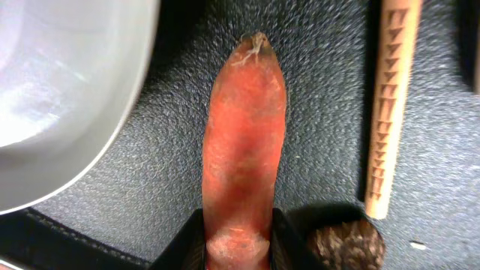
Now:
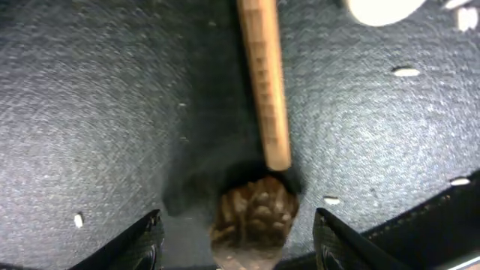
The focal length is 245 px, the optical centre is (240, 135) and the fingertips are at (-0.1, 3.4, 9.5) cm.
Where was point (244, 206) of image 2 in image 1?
[339, 244]
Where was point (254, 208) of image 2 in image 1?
[349, 248]
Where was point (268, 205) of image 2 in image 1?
[363, 247]
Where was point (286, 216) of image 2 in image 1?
[378, 259]
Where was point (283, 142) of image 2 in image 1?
[384, 198]
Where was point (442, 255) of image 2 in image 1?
out of view
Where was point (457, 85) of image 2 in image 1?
out of view
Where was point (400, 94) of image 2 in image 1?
out of view
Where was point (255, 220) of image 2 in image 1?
[350, 259]
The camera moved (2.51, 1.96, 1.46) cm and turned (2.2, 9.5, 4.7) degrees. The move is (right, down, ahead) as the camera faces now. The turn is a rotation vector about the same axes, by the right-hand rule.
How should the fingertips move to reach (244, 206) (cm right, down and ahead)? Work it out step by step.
Match in image 1: (339, 244)
Lens distortion: small
With the camera's turn undone = (339, 244) rotated by (-2.2, -9.5, -4.7) degrees = (304, 243)
Disparity in x = 304 - 244 = 60 px
Pixels from centre = 304 - 240 = 64 px
Depth = (focal length * move right - pixels from centre * move ahead) / disparity = (245 * 2.51 - 64 * 1.46) / 60 = (614.95 - 93.44) / 60 = 521.51 / 60 = 8.7 cm
Right of the camera = (x - centre x) * depth / focal length = (244 - 240) * 8.7 / 245 = 0.1 cm
Down from the camera = (y - centre y) * depth / focal length = (206 - 135) * 8.7 / 245 = 2.5 cm
Offset = (right, down, depth) - fingertips = (0.1, 2.5, 8.7) - (-0.1, 3.4, 9.5) = (0.2, -0.9, -0.8) cm
Between the fingers? maybe
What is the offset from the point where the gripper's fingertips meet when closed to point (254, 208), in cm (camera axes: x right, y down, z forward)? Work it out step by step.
Match in image 1: (349, 248)
Lens distortion: small
With the camera's turn undone = (349, 248) rotated by (-2.2, -9.5, -4.7) degrees = (313, 245)
Disparity in x = 313 - 254 = 59 px
Pixels from centre = 313 - 240 = 73 px
Depth = (focal length * move right - pixels from centre * move ahead) / disparity = (245 * 2.51 - 73 * 1.46) / 59 = (614.95 - 106.58) / 59 = 508.37 / 59 = 8.6 cm
Right of the camera = (x - centre x) * depth / focal length = (254 - 240) * 8.6 / 245 = 0.5 cm
Down from the camera = (y - centre y) * depth / focal length = (208 - 135) * 8.6 / 245 = 2.6 cm
Offset = (right, down, depth) - fingertips = (0.5, 2.6, 8.6) - (-0.1, 3.4, 9.5) = (0.6, -0.8, -0.9) cm
Between the fingers? maybe
